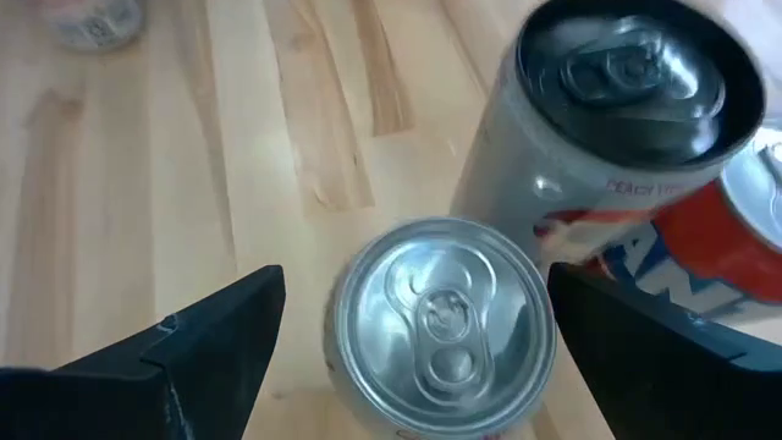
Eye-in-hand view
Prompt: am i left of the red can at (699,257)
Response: Yes

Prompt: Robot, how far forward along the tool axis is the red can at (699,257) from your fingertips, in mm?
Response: 15 mm

